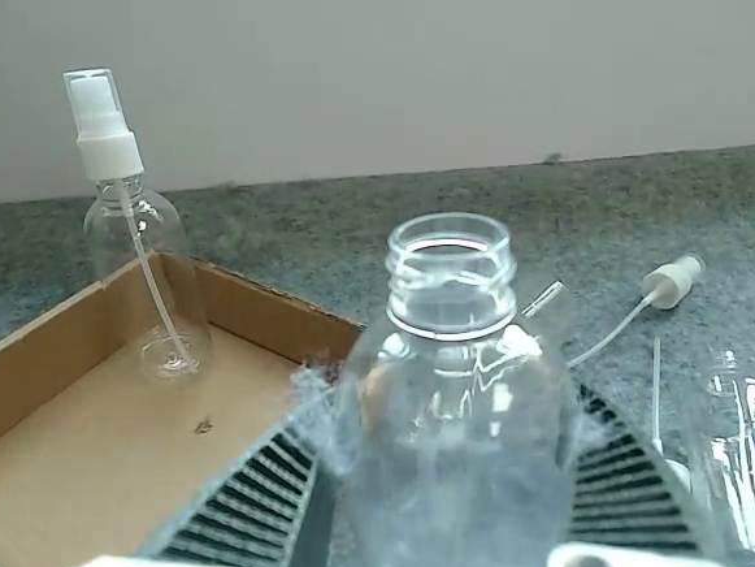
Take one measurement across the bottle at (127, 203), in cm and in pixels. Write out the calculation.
Physical size ≈ 14.8 cm
Opposite edges: (92, 70), (174, 382)
Size in the image = √((174 − 92)² + (382 − 70)²) = 323 px
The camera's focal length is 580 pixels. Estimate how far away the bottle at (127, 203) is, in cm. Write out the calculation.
Distance = focal length × physical size / size in the image = 580 × 14.8 / 323 = 26.6 cm
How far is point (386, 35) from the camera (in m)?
0.409
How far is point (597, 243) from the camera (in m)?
0.399
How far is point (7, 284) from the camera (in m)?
0.365
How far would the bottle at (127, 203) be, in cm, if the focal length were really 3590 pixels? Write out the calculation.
Distance = focal length × physical size / size in the image = 3590 × 14.8 / 323 = 164.5 cm
